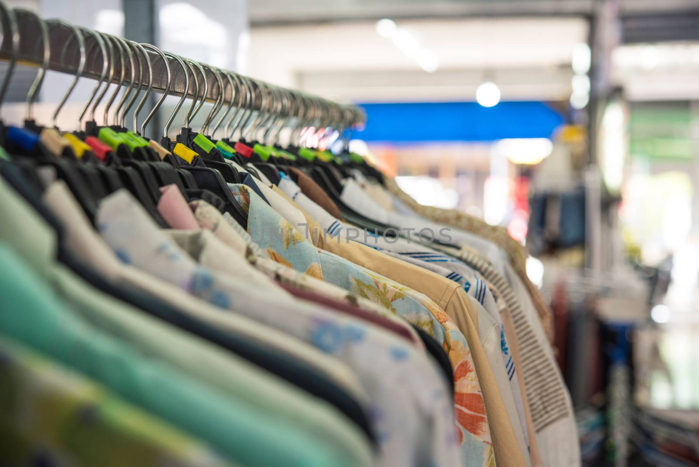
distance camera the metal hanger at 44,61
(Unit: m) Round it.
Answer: ~0.66 m
